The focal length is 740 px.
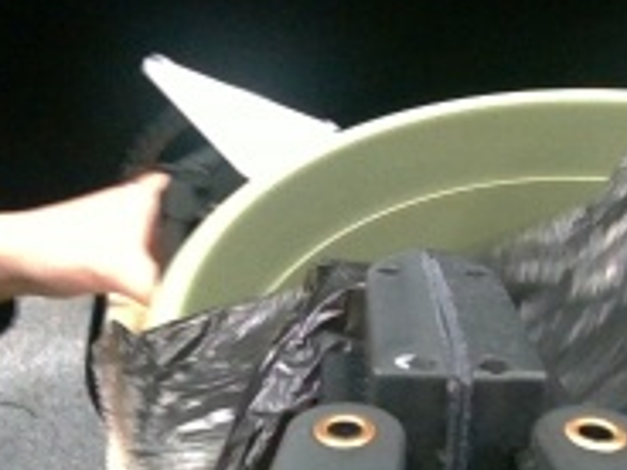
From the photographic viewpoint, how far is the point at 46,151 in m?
1.27

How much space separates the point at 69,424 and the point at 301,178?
49.49 inches

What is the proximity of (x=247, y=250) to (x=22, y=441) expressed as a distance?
4.184 ft

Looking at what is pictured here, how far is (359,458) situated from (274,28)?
1194 mm

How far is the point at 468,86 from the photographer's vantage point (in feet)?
4.36

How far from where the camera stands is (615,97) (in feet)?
0.83

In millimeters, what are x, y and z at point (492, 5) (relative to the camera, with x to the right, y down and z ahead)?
(304, -390, 1250)

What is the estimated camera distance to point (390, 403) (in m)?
0.08

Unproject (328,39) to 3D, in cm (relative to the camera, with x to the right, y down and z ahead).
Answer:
(2.7, -32.3, 123.3)

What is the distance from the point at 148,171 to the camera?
15.64 inches

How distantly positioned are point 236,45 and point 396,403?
1.19 metres

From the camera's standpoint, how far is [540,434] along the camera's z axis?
73 mm

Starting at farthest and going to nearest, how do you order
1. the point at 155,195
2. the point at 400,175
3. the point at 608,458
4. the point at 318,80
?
the point at 318,80, the point at 155,195, the point at 400,175, the point at 608,458

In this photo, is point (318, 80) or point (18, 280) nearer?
point (18, 280)

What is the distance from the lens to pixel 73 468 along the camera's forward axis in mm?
1267

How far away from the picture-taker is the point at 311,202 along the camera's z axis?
0.782 ft

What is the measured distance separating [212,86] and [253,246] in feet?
0.52

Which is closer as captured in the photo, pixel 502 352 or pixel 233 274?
pixel 502 352

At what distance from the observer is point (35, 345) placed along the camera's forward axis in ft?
5.08

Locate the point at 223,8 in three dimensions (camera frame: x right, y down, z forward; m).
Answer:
(-0.140, -0.355, 1.179)

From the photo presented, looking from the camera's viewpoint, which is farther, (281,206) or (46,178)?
(46,178)

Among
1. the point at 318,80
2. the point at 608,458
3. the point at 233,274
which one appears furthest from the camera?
the point at 318,80
